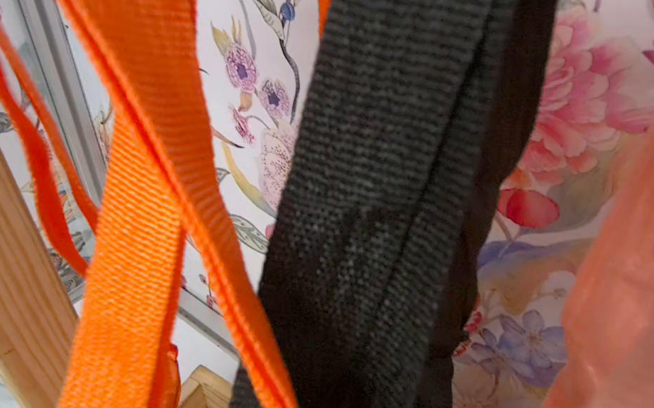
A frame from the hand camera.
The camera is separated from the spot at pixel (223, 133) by 46.3 cm.
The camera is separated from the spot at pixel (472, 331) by 38.0 cm.
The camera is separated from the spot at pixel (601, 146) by 26.6 cm.
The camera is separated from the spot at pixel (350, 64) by 7.7 cm.
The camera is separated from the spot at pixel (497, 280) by 34.5 cm.
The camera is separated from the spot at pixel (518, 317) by 34.9 cm.
